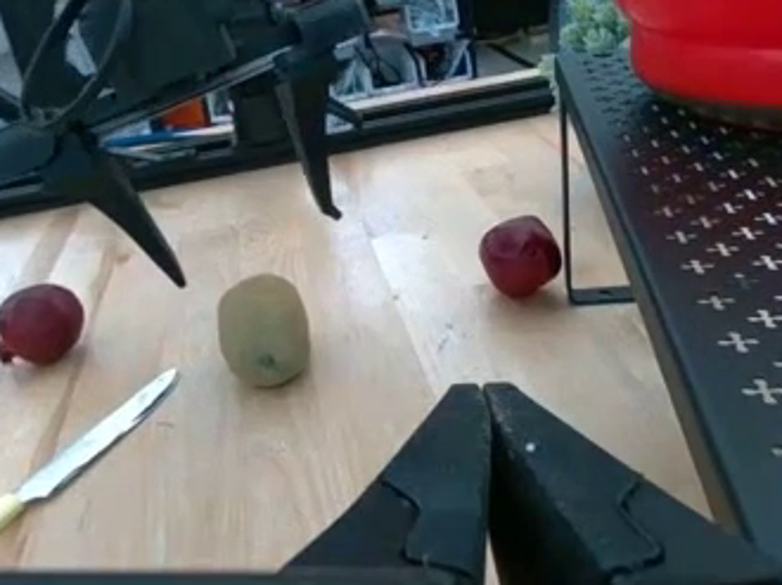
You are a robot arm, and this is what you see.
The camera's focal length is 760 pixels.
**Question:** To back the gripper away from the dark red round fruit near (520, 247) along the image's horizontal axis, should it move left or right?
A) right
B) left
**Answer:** B) left

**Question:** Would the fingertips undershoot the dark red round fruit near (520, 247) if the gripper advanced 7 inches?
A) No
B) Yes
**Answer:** B) Yes

